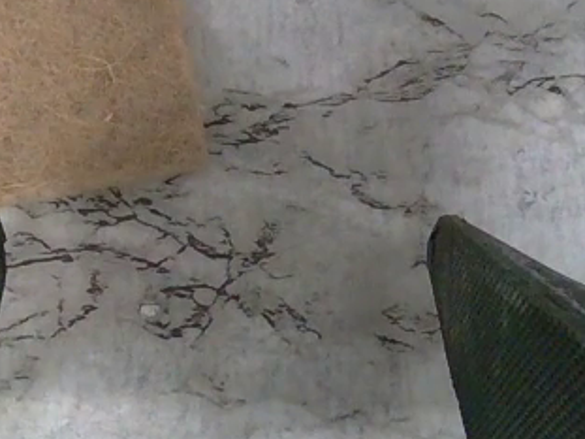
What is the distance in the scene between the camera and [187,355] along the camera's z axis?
17.5 cm

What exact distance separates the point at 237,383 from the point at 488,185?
0.078 m

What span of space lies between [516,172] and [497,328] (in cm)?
8.1

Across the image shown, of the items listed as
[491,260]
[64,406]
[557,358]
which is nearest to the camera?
[557,358]

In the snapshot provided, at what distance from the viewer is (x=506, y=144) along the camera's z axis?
19.1 centimetres

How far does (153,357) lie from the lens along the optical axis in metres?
0.175

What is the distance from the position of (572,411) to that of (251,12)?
13.0 cm

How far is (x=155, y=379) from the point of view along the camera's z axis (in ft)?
0.571

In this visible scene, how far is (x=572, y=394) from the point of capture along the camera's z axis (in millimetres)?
95

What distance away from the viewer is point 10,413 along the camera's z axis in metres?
0.169

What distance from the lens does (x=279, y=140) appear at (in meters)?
0.185

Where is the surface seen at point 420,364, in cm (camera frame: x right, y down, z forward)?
(3.0, 3.4, 18.1)

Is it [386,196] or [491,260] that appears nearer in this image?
[491,260]

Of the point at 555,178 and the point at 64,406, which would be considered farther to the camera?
the point at 555,178

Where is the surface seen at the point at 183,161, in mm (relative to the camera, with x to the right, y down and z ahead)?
(-27, -14, 179)

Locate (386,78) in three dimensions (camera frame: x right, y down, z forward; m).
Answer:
(0.024, -0.037, 0.191)

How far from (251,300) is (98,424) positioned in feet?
0.148

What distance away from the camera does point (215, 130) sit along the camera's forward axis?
0.602 feet

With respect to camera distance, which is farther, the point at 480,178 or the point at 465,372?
the point at 480,178

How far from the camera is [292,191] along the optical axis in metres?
0.184

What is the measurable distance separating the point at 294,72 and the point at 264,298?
0.189ft

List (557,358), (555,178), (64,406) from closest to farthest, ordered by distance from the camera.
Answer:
(557,358), (64,406), (555,178)

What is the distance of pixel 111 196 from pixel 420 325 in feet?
0.264
